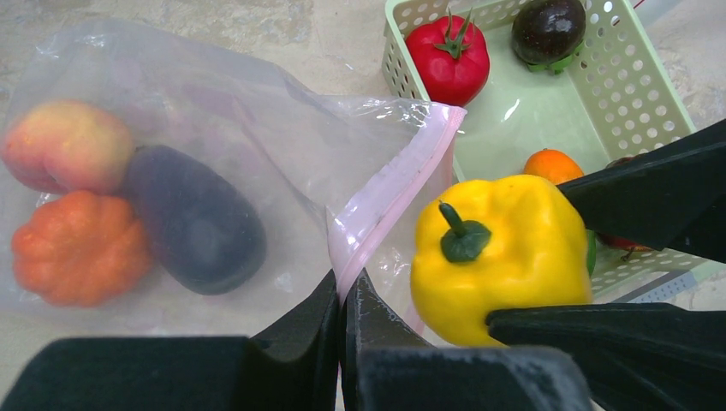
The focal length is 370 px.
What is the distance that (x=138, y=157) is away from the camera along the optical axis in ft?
0.908

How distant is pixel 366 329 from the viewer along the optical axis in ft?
0.270

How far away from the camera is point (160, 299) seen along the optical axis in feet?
0.996

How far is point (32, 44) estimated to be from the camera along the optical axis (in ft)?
1.056

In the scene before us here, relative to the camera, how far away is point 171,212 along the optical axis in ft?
0.840

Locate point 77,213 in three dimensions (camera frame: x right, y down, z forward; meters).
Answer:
(-0.187, 0.003, 0.234)

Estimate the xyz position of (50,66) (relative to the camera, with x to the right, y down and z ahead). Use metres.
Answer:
(-0.281, -0.125, 0.320)

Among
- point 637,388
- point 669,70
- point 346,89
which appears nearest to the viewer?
point 637,388

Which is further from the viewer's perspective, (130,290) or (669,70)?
(669,70)

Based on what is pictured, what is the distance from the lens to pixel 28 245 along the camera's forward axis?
233 millimetres

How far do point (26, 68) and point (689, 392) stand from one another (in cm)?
47.6

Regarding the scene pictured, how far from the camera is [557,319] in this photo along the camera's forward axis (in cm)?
11.6

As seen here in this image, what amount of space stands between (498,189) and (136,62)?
34.2cm

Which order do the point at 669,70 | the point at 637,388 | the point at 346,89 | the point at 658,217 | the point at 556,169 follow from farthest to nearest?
the point at 669,70 → the point at 346,89 → the point at 556,169 → the point at 658,217 → the point at 637,388

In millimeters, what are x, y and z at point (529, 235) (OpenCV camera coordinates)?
(60, 10, 136)

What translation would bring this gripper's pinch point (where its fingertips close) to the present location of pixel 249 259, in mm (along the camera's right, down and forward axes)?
(-78, 13, 118)

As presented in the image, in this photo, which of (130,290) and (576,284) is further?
(130,290)

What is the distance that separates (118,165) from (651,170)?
0.315 meters

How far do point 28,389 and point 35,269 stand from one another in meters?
0.281

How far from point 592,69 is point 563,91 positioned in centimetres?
3.2

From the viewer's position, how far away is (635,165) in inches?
5.63

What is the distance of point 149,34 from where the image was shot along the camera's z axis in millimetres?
337

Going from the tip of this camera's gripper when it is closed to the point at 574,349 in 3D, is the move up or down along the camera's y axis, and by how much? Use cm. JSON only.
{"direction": "down", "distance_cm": 2.1}

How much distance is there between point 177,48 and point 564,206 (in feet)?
1.155

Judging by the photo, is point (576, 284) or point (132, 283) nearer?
point (576, 284)

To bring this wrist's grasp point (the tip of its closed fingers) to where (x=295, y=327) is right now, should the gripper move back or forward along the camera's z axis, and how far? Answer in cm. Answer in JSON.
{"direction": "back", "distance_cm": 6.6}

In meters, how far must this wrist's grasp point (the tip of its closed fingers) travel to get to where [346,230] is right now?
0.033
